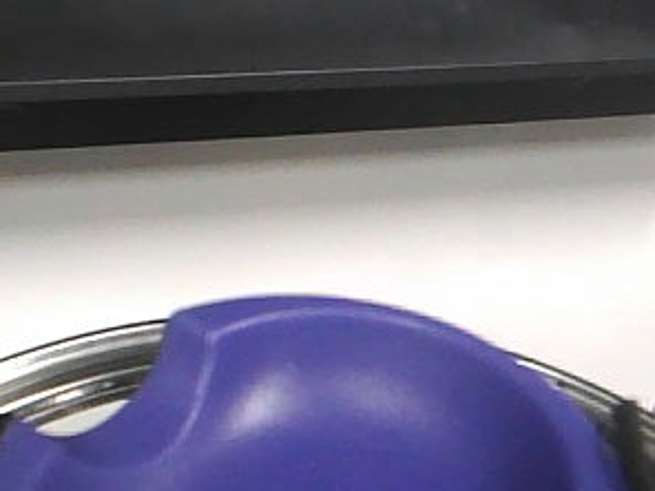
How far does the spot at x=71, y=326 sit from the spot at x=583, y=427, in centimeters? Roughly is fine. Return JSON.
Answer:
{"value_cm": 33}
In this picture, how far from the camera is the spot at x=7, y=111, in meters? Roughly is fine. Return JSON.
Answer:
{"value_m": 0.32}
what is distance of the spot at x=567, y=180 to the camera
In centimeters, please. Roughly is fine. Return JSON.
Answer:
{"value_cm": 47}
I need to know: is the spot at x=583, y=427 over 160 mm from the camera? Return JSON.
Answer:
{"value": false}
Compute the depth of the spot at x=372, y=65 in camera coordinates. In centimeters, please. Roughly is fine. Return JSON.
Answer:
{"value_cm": 37}
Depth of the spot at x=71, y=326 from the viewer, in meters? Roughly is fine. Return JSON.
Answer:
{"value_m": 0.41}
